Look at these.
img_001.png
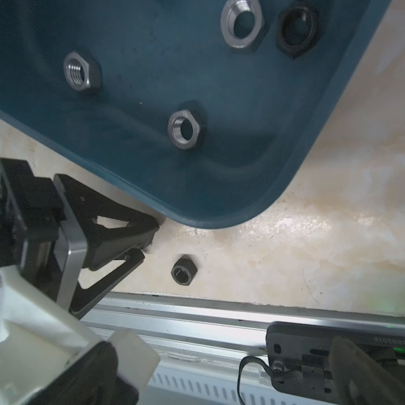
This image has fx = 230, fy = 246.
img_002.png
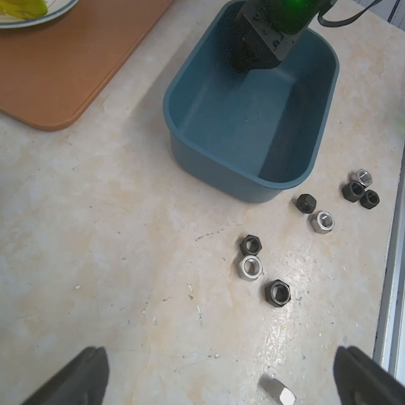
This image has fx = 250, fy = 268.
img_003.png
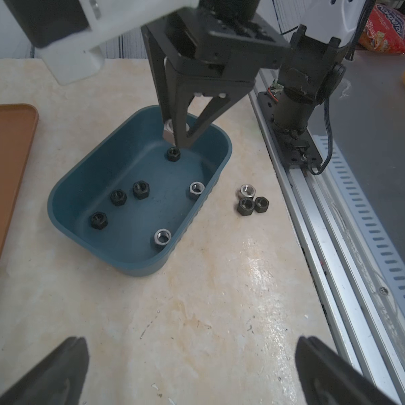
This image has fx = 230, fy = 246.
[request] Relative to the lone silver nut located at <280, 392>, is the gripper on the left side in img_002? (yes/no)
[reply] Yes
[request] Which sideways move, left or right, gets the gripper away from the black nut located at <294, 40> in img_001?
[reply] Left
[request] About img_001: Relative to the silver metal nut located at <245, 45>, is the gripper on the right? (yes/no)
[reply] No
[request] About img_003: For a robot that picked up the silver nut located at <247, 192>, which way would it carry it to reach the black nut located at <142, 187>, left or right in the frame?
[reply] Left
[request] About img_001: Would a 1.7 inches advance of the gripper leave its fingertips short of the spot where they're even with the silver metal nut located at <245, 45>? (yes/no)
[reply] Yes
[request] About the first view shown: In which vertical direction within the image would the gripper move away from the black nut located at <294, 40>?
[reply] Down
